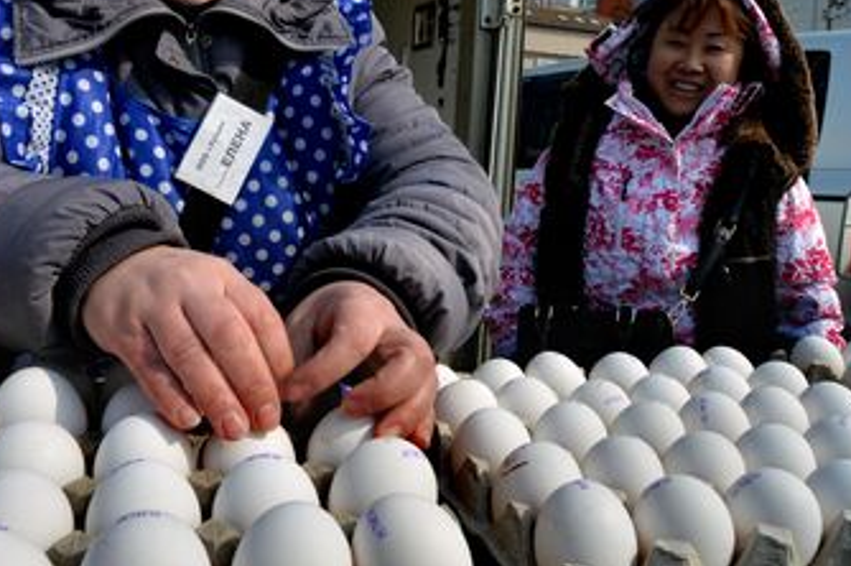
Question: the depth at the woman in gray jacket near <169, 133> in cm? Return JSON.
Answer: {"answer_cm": 100}

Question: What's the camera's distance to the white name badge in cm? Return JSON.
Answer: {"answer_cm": 100}

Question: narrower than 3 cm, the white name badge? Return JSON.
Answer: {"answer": false}

